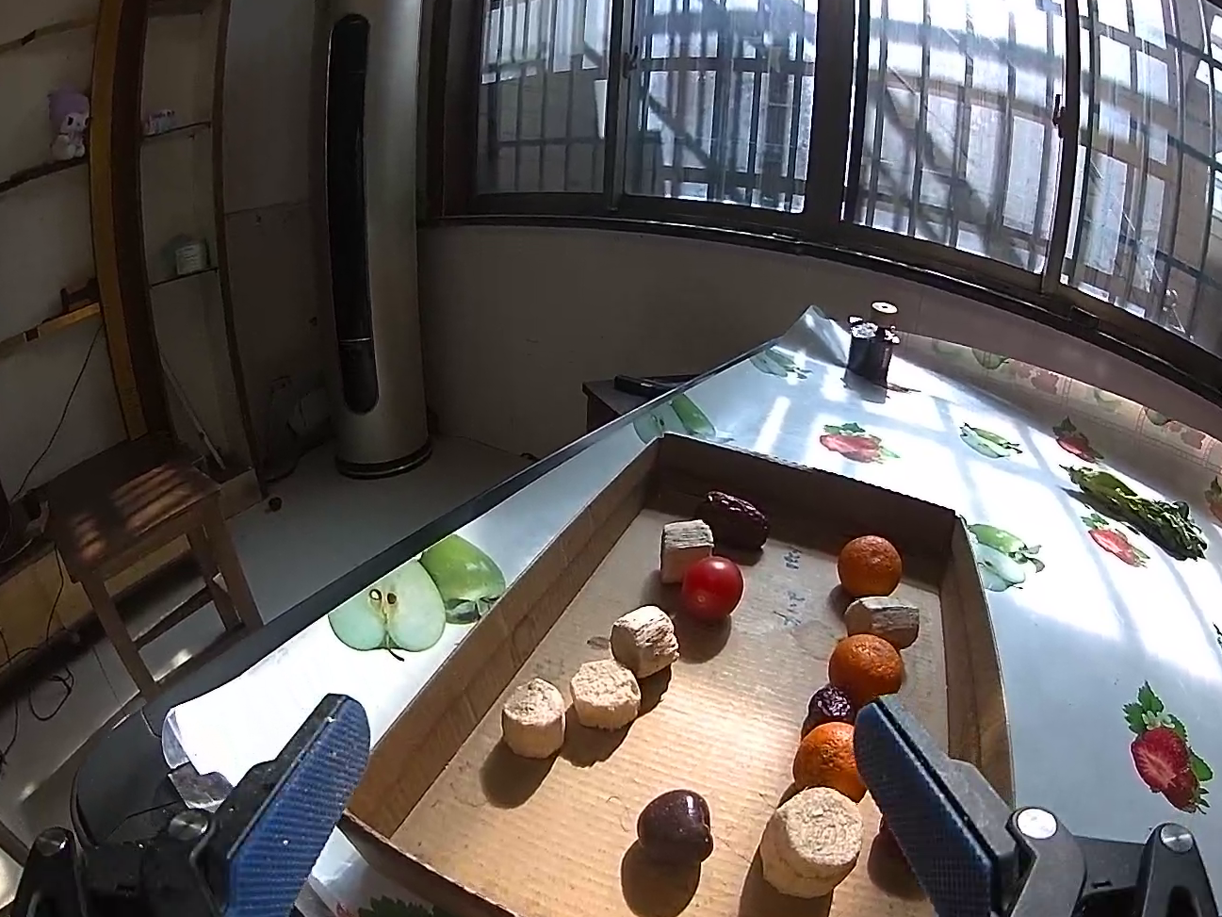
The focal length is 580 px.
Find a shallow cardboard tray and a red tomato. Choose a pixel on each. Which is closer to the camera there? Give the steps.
Shallow cardboard tray: pixel (979, 646), depth ~ 22.7 cm
Red tomato: pixel (711, 587), depth ~ 26.0 cm
Comparison: 22.7 < 26.0
Closer: shallow cardboard tray
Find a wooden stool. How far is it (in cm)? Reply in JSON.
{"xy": [144, 525], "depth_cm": 79.1}
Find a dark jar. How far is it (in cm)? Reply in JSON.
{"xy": [872, 347], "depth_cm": 64.1}
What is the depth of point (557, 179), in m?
1.645
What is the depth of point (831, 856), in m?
0.144
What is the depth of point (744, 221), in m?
1.393
